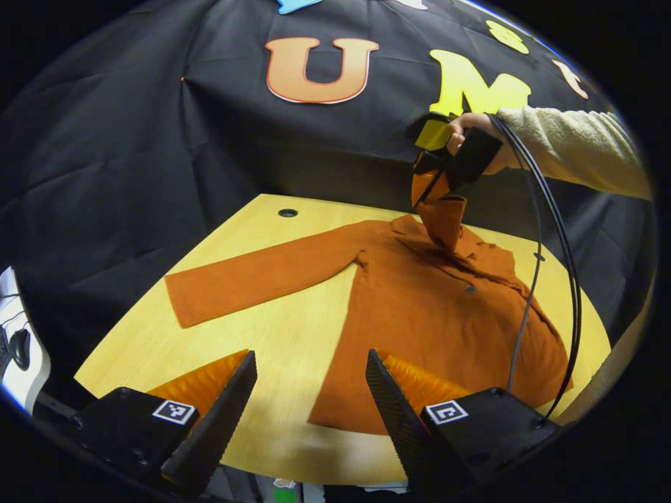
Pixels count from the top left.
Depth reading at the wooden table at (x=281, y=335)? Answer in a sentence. The camera is separated from the wooden table at (x=281, y=335) by 27.4 cm.
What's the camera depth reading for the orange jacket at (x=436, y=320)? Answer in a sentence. Measured from the camera, the orange jacket at (x=436, y=320) is 32.2 cm away.
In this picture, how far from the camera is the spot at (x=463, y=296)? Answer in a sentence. The spot at (x=463, y=296) lies at roughly 37.2 cm from the camera.
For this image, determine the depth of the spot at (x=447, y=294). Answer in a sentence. In camera coordinates, the spot at (x=447, y=294) has a depth of 37.8 cm.
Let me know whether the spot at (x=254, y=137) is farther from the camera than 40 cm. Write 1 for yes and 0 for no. 1
